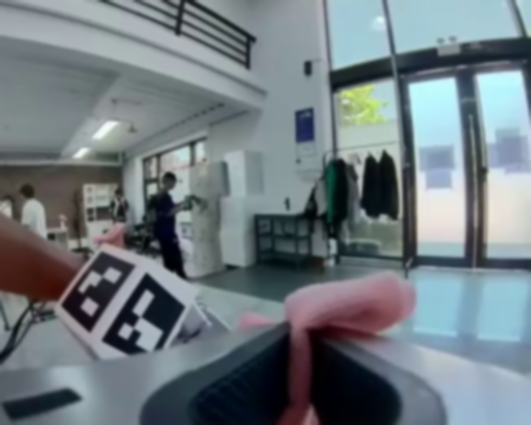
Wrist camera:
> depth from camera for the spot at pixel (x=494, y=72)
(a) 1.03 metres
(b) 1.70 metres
b
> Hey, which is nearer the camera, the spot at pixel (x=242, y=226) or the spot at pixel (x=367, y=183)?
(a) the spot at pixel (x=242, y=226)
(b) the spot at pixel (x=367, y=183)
b
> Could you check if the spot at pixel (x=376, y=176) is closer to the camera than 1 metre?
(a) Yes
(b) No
b
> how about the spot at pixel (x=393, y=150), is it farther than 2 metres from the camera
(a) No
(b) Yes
b
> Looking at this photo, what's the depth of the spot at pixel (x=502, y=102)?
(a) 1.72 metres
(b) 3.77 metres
a
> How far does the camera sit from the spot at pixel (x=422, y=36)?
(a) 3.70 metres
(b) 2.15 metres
b
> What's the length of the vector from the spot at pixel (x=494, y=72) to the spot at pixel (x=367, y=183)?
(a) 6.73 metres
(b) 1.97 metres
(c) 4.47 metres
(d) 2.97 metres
b
